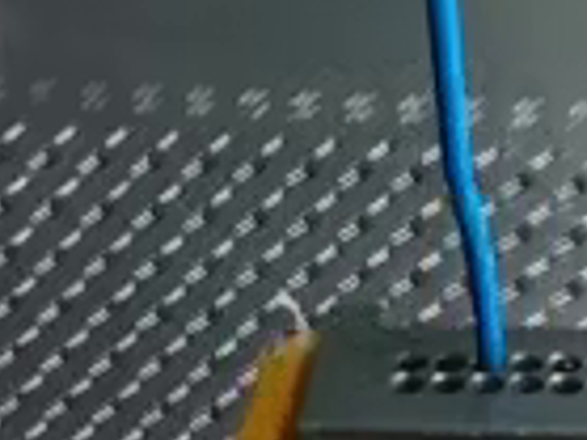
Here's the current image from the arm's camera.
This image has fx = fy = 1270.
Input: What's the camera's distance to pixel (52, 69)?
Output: 48.8 cm
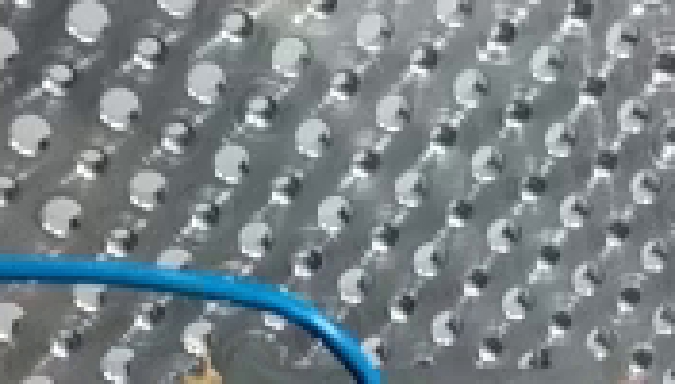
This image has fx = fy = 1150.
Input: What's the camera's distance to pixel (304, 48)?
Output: 26.5 cm
